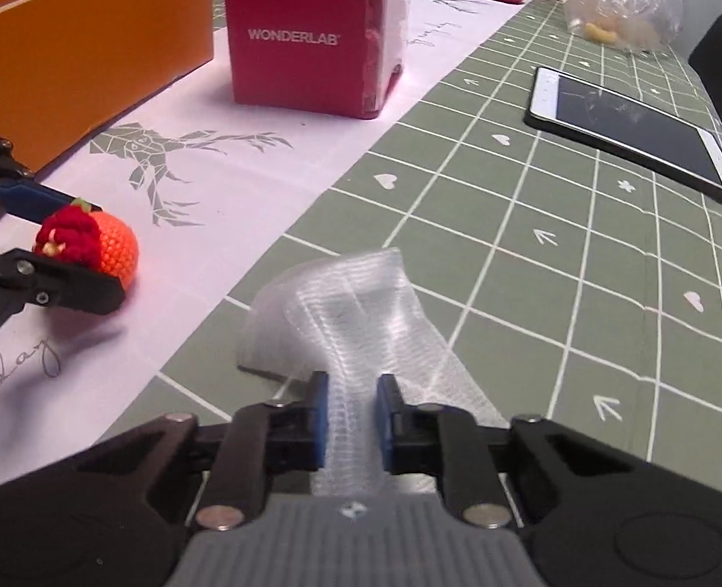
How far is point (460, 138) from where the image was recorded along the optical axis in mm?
306

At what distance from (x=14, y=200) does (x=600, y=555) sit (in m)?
0.234

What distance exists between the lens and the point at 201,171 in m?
0.268

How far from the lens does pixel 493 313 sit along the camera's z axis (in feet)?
0.667

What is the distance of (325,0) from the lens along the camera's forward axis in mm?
254

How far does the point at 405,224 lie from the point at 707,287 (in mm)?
193

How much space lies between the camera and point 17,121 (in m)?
0.217

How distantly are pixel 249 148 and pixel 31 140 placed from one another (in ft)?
0.515

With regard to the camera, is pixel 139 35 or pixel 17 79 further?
pixel 139 35

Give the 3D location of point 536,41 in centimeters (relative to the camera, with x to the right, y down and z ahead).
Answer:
(23.3, -33.0, 50.4)

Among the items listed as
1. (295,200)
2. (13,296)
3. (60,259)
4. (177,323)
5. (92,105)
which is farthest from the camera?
(92,105)

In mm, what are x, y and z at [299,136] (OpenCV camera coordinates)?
(-42, -107, 297)

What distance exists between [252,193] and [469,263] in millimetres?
127

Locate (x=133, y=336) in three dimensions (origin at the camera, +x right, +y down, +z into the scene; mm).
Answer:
(-101, 20, 185)

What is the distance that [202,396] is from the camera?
6.63 inches

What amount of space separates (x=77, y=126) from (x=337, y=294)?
260 mm

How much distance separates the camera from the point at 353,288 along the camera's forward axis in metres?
0.169

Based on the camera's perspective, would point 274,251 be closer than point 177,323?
No

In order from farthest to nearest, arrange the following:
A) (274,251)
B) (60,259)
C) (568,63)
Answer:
(568,63) > (274,251) > (60,259)

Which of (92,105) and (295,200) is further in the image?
(92,105)

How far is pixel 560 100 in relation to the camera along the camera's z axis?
0.350 m

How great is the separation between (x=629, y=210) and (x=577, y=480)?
26.3cm

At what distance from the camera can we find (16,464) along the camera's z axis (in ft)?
0.447
